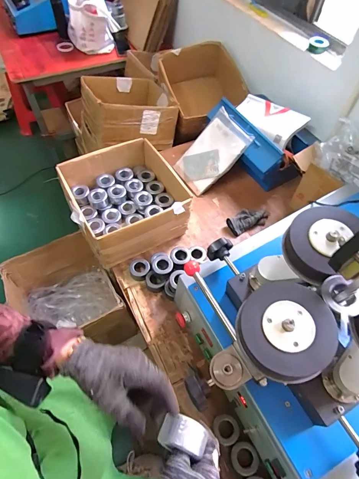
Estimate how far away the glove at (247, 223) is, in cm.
103.7
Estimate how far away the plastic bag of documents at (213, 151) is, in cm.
110.1
